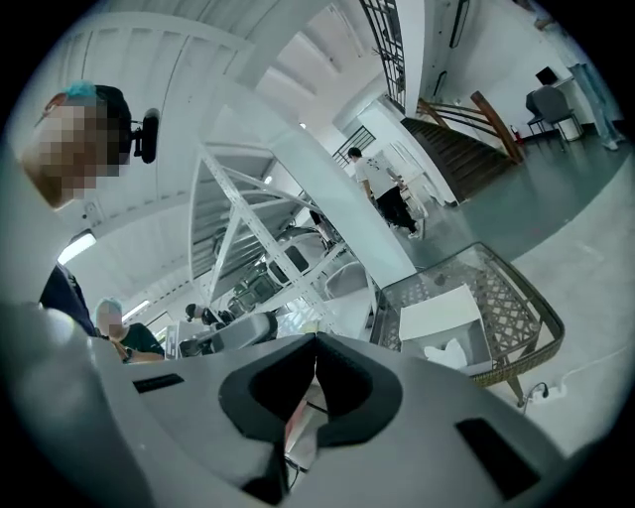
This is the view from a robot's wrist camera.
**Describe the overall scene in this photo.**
This is a tilted, fisheye view of a bright indoor space with white walls, a high ceiling and a greenish-grey floor. Several people are around, along with a staircase, white metal framing and assorted furniture. Dark gripper jaws and a pale grey casing fill the bottom of the view.

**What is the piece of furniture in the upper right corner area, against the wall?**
It is a dark chair.

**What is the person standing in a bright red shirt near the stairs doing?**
The shirt is white, not red.

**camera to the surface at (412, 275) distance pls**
29.8 inches.

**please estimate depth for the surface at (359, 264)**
44.8 inches.

